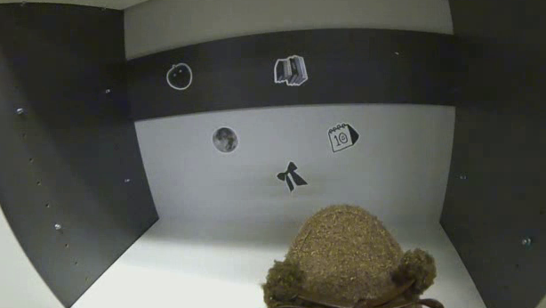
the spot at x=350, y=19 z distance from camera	342 mm
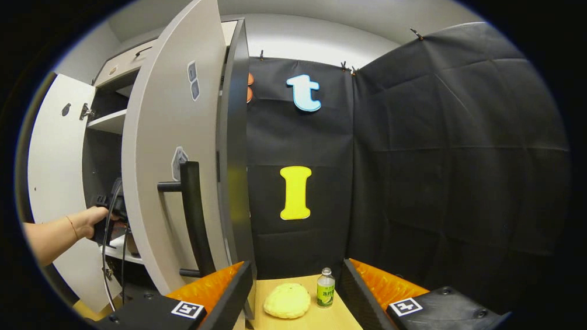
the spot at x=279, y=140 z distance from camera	1025 mm
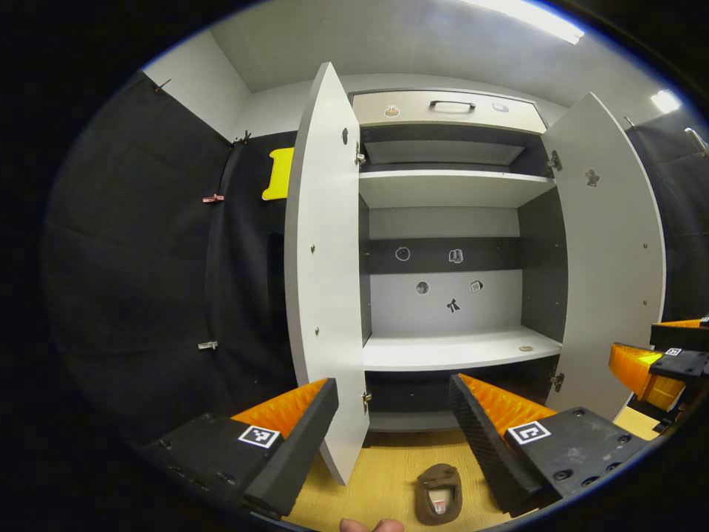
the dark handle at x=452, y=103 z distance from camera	431 mm
